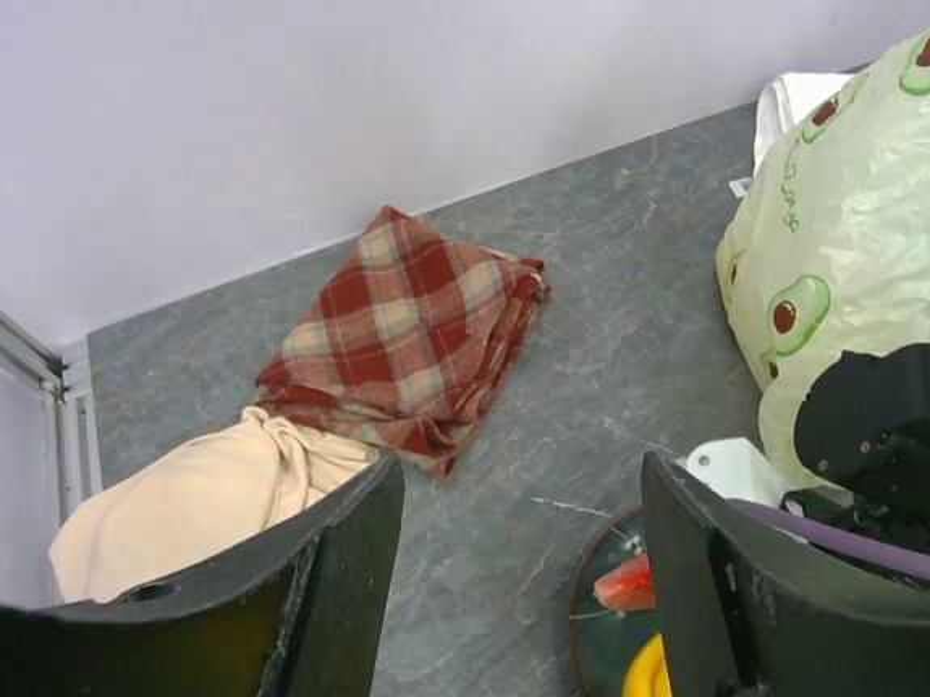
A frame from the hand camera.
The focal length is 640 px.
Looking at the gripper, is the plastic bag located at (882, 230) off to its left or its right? Right.
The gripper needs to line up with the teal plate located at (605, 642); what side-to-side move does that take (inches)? 2.3 inches right.
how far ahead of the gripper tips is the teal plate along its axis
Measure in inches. 2.8 inches.
